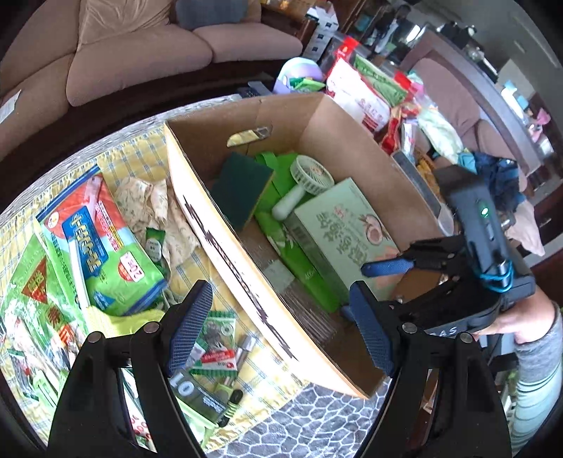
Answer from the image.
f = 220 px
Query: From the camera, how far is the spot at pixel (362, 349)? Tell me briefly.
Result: Looks like 9.1 in.
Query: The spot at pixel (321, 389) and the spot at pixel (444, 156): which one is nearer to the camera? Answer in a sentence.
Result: The spot at pixel (321, 389) is closer to the camera.
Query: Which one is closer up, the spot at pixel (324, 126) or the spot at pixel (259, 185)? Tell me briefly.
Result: Closer: the spot at pixel (259, 185)
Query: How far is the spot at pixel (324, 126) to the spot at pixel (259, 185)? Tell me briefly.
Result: Approximately 6.8 in.
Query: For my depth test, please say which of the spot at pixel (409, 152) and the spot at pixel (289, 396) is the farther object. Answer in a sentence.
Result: The spot at pixel (409, 152) is deeper.
